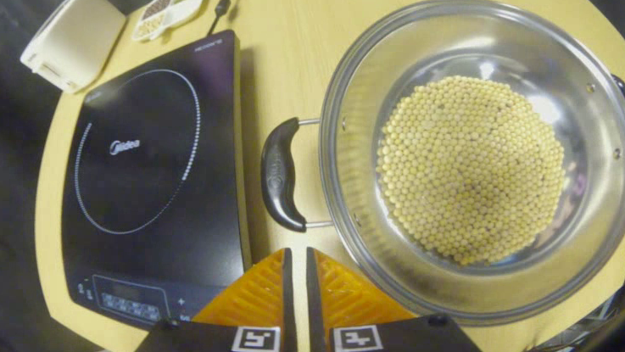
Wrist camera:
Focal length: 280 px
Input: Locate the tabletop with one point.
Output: (311, 5)
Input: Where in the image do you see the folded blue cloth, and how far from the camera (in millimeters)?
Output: I can't see the folded blue cloth here.
